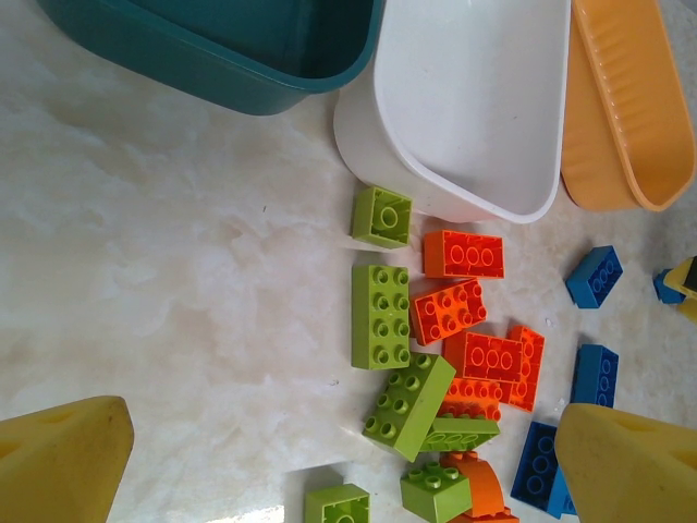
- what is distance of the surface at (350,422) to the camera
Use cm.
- approx. 26.6cm
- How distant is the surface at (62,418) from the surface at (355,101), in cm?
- approx. 20.7cm
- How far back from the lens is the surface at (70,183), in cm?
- approx. 19.8cm
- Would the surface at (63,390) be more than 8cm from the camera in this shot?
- yep
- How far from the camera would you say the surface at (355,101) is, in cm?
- approx. 23.7cm
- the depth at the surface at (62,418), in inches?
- approx. 3.1in
